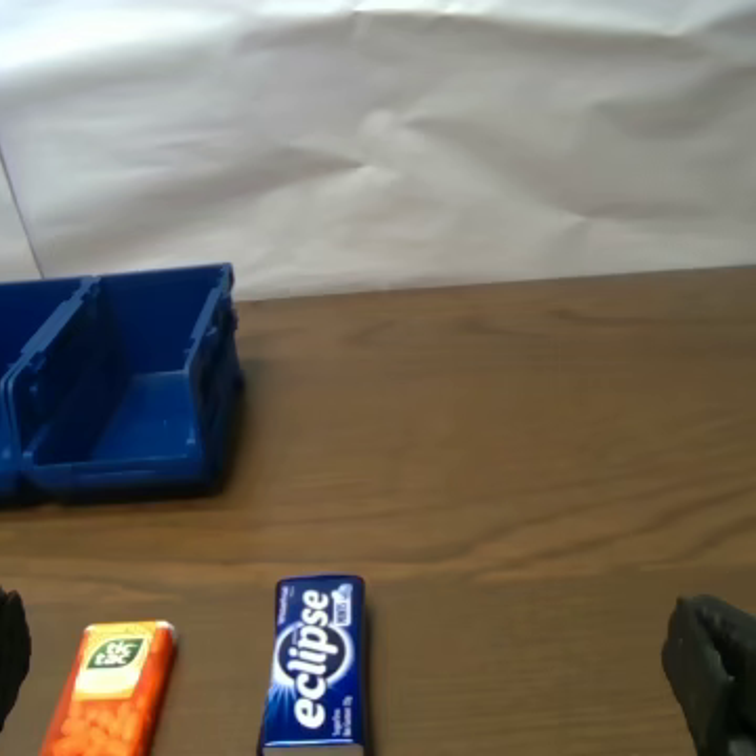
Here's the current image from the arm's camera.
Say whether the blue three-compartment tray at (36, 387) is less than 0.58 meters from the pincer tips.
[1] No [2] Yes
[2]
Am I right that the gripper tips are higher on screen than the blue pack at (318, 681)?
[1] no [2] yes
[2]
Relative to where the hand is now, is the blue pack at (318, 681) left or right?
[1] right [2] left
[2]
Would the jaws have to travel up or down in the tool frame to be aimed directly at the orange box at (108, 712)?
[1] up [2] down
[2]
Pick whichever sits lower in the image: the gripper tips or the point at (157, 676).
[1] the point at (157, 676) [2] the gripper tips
[1]
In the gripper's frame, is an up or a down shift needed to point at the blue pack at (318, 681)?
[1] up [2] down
[2]
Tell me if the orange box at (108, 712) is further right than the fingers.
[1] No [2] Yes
[1]
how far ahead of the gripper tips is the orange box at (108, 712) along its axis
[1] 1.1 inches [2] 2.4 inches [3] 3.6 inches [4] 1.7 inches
[3]
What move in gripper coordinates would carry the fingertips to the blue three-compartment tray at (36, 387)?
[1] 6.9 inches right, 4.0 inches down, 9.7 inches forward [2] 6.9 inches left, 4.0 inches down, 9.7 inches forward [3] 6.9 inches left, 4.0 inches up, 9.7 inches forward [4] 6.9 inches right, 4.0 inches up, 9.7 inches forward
[2]
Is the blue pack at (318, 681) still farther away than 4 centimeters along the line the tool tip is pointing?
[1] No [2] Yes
[2]
